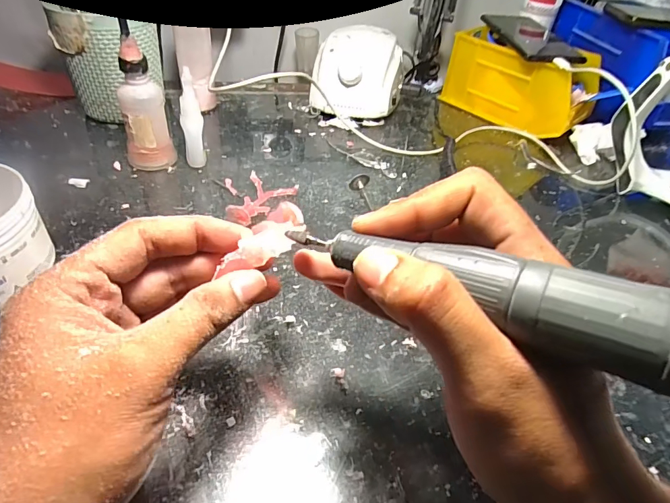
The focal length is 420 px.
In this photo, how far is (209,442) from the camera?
22.1 cm

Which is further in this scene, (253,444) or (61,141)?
(61,141)

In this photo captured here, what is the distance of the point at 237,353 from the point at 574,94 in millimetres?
494

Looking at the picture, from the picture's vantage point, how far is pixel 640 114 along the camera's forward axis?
1.296ft

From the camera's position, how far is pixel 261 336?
0.274 m

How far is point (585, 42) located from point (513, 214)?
57.7 cm

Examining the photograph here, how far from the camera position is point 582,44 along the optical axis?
584 mm

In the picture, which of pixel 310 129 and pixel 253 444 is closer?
pixel 253 444

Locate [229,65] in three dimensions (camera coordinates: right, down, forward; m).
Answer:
(-0.146, -0.259, 0.589)

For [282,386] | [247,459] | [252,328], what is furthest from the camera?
[252,328]

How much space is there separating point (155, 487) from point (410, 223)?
17.4 cm

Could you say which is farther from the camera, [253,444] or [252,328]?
[252,328]

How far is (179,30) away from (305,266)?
37.2cm

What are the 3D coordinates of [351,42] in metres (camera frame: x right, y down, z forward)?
(0.020, -0.249, 0.505)

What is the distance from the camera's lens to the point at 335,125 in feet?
1.644

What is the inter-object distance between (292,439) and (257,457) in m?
0.020

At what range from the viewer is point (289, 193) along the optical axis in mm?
390

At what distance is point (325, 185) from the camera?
412 millimetres

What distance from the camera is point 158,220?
0.186m

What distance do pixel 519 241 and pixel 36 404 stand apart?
16.8cm

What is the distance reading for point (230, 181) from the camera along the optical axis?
390mm

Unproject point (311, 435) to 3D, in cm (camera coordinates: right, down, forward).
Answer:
(-1.3, 10.0, 23.1)

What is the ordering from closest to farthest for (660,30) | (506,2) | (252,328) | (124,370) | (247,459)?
(124,370), (247,459), (252,328), (660,30), (506,2)
